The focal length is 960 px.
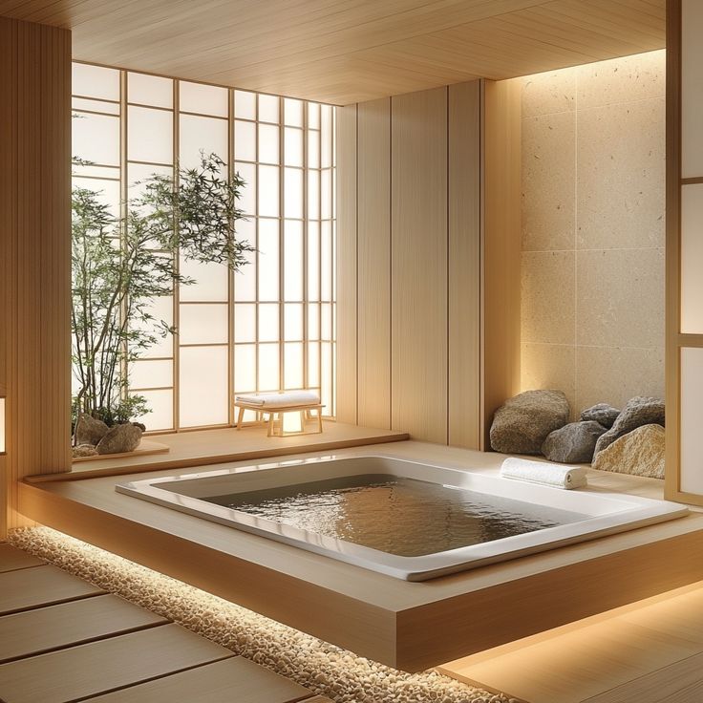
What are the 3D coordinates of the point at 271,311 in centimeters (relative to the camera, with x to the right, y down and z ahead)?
(-64, -32, 770)

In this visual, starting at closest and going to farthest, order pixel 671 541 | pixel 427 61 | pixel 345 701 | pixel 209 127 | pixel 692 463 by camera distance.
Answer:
1. pixel 345 701
2. pixel 671 541
3. pixel 692 463
4. pixel 427 61
5. pixel 209 127

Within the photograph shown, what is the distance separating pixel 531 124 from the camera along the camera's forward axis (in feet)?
21.2

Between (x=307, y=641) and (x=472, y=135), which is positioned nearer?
(x=307, y=641)

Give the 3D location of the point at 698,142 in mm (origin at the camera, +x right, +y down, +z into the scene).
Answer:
(1632, -981, 4535)

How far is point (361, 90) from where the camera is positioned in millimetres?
6715

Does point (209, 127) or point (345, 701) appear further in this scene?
point (209, 127)

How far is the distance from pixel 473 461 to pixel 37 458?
2.53m

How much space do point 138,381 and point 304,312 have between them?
5.15 ft

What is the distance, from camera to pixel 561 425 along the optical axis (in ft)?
19.9

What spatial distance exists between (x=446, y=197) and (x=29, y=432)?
3.09 metres

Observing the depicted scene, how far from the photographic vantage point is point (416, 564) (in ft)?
11.2

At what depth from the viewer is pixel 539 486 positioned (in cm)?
493

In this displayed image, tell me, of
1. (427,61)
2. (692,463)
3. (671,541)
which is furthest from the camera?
(427,61)

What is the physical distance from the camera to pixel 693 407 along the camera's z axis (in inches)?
182

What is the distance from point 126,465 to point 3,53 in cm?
232

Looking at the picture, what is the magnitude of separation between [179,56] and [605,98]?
2.65 m

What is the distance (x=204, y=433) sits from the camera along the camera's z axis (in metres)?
7.00

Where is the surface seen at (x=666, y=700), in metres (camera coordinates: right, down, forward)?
(0.97, 1.08, 2.99)

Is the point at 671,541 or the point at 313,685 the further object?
the point at 671,541

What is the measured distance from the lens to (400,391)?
22.7 ft

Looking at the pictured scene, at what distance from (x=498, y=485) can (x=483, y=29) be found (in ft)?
7.97

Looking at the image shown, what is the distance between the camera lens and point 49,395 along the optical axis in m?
5.30
